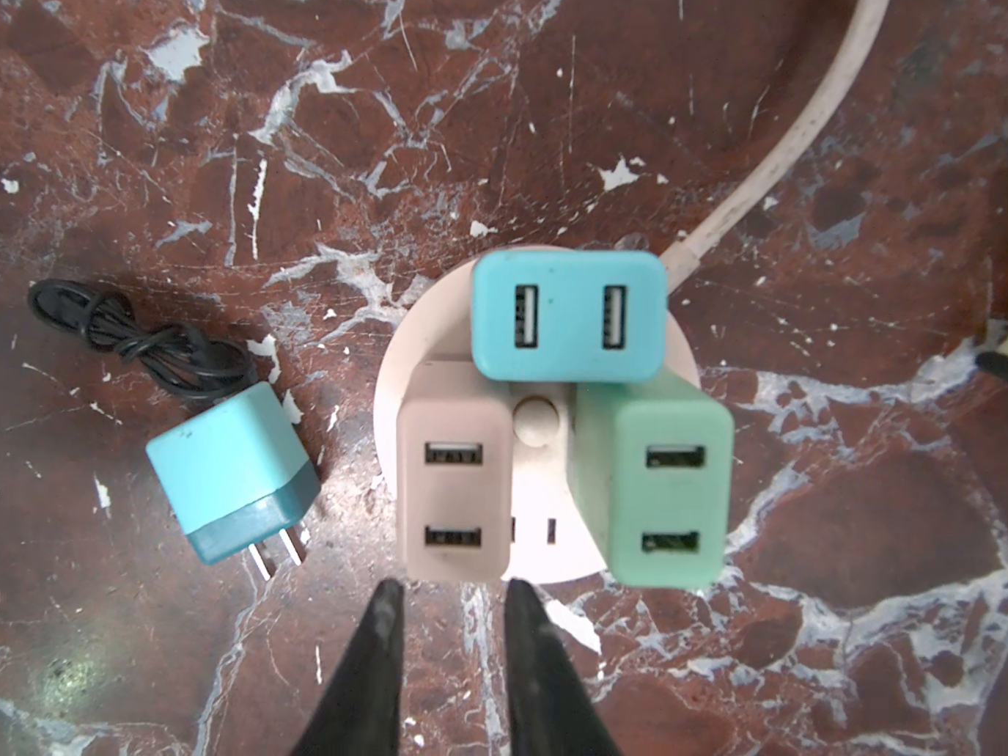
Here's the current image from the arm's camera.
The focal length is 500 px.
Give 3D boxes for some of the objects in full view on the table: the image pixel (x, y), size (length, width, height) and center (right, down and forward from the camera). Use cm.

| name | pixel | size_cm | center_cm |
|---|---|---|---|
| black coiled cable | [179, 357] | [7.7, 1.9, 2.4] | [-12.2, -1.5, 16.0] |

